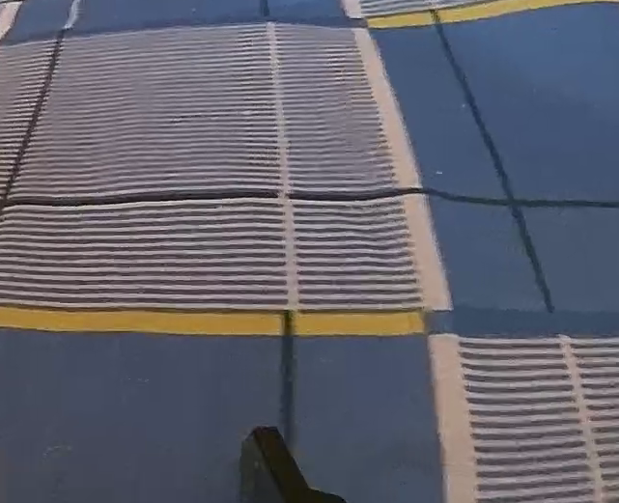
the spot at (44, 186) z distance from camera (meters)	0.184
viewer distance to the spot at (144, 260) (meters)	0.167
depth separation the spot at (107, 394) to the spot at (37, 242) (meters)	0.031
